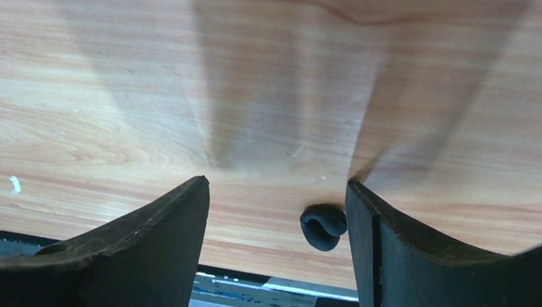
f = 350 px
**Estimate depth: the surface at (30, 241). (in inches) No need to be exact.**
Roughly 14 inches.

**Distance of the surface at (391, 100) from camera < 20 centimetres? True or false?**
True.

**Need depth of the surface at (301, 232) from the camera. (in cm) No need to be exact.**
Roughly 20 centimetres.

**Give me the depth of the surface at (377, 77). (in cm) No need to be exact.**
Roughly 10 centimetres.

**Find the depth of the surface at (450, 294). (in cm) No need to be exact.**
Roughly 5 centimetres.

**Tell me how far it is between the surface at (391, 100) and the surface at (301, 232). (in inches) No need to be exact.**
Roughly 5 inches.

